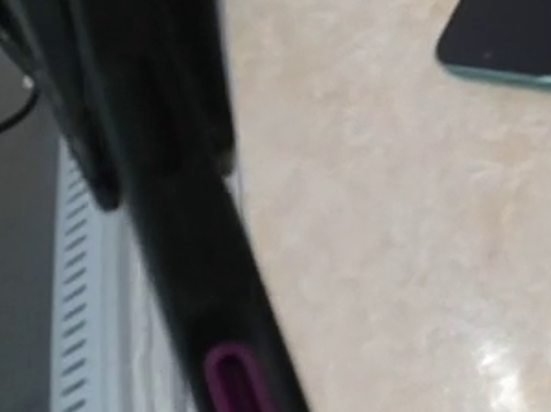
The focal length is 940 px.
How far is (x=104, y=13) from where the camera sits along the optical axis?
12.2 centimetres

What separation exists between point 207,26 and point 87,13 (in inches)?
1.05

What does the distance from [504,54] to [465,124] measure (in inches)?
1.25

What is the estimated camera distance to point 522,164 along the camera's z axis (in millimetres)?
337

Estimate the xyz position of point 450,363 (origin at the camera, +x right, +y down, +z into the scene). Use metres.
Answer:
(0.061, 0.055, 0.319)

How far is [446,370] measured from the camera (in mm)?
319

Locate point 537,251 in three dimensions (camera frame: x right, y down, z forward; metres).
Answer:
(0.090, 0.015, 0.317)

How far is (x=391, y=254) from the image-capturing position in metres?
0.359

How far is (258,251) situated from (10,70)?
32.7cm

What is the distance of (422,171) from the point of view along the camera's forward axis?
0.368m

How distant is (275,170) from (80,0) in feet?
1.001

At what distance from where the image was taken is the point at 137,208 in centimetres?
10.7

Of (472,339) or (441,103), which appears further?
(441,103)

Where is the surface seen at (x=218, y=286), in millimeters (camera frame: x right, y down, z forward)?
(-6, 9, 101)

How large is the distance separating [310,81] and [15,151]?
24.2 centimetres

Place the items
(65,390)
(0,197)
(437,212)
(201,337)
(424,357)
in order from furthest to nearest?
(0,197) > (65,390) > (437,212) > (424,357) > (201,337)

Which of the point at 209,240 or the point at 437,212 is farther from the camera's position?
the point at 437,212

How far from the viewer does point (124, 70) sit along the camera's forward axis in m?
0.117

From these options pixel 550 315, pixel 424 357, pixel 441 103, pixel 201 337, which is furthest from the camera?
pixel 441 103

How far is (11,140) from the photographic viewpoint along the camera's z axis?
607mm

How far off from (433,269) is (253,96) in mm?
159

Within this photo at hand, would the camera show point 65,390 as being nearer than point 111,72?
No

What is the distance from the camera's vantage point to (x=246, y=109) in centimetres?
46.3
